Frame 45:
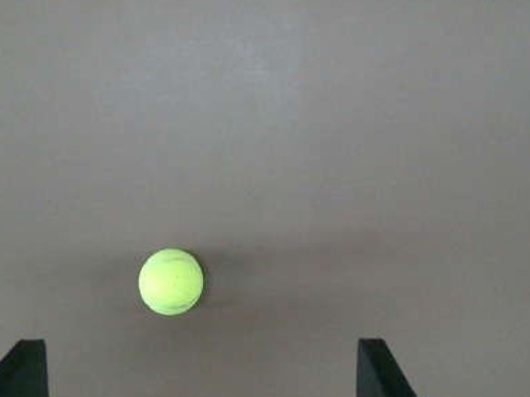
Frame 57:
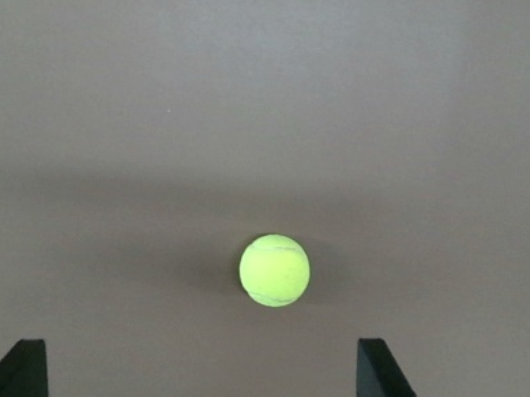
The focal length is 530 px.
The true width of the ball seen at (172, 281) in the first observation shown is 6.5 cm.
